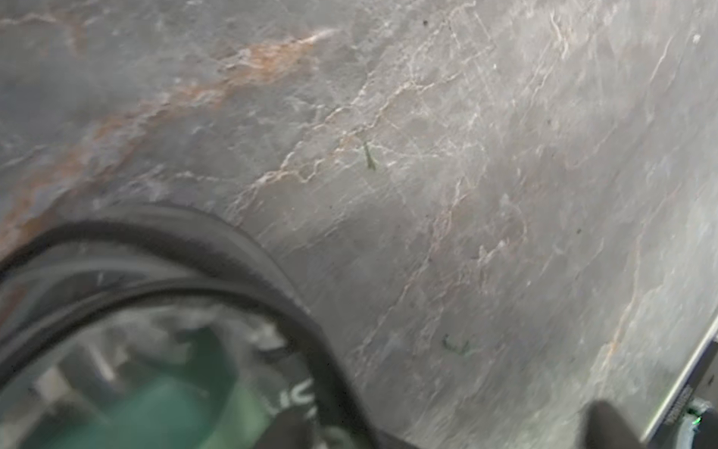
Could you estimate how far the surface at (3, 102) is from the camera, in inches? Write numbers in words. five inches
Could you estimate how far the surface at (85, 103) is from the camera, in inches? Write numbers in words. five inches
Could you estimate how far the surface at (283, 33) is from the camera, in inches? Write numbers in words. six inches
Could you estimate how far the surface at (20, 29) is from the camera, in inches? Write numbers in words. five inches
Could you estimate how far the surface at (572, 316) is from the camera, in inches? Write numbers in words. eleven inches
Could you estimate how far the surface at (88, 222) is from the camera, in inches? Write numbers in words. five inches
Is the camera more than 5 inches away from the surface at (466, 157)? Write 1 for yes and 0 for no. 1
